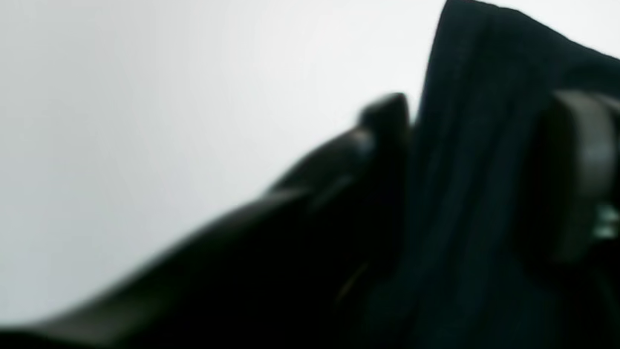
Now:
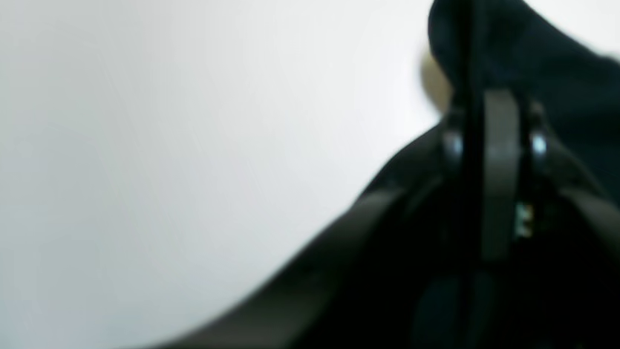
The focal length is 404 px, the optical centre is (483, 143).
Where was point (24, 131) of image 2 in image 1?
out of view
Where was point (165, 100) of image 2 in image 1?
[109, 193]
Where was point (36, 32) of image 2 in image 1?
out of view
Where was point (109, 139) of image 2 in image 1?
[49, 237]
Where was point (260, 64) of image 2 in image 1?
[208, 151]
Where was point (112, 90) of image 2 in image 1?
[56, 183]
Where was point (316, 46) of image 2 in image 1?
[268, 129]
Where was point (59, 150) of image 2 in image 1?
out of view
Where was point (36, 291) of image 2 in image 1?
out of view
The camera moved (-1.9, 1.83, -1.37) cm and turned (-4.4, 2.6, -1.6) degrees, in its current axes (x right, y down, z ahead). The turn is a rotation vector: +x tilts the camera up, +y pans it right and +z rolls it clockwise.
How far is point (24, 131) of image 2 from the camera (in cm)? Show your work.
Match in image 1: out of view, so can't triangulate
Depth ≈ 13.6 cm
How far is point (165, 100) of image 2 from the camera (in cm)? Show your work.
Match in image 1: (109, 193)
Lens distortion: small
Corrected for the turn = (109, 193) rotated by (4.4, -2.6, 1.6) degrees = (75, 152)
Parallax in x = 75 − 165 = -90 px
Pixels from centre = 75 − 483 = -408 px
Depth = (focal length × move right − pixels from centre × move ahead) ÷ parallax = (404 × (-1.9) − (-408) × (-1.37)) ÷ (-90) = (-767.6 − 558.96) ÷ (-90) = -1326.56 ÷ (-90) = 14.7 cm
